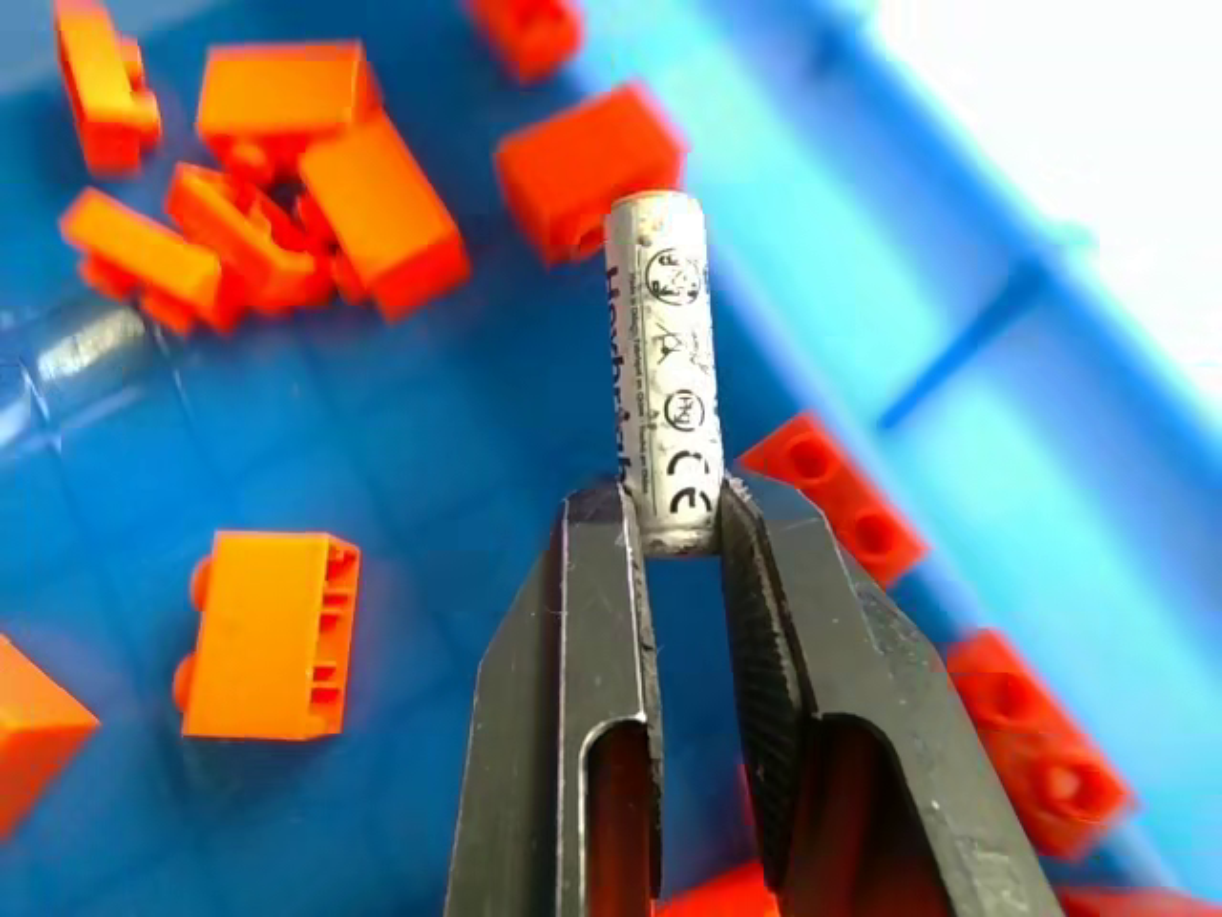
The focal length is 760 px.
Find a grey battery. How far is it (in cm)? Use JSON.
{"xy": [661, 363], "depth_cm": 9.6}
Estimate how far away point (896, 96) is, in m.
0.152
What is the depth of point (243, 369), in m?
0.148
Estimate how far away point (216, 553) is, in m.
0.121
